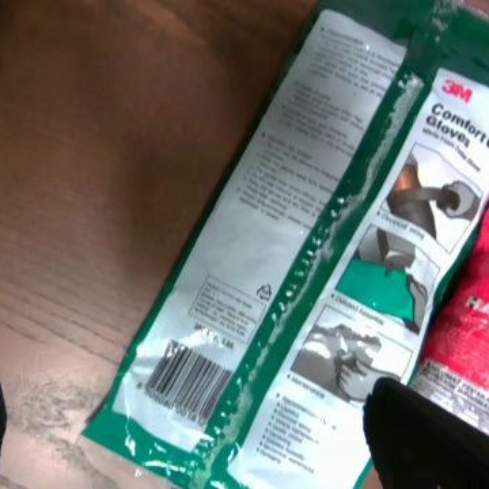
In normalised coordinates running from -1 at the right edge to +1 at the left edge, is the green glove package's horizontal coordinate positive or negative?
Answer: Negative.
Suppose the photo fades out column by column, beginning on the right. Is the green glove package gone before the middle of the picture?
Answer: Yes.
